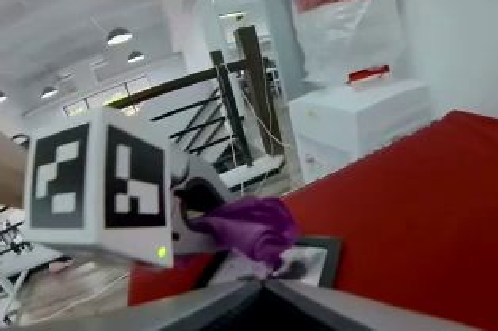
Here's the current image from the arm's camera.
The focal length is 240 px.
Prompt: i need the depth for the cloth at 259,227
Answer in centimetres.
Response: Roughly 21.5 centimetres

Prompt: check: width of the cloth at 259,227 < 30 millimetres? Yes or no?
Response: No

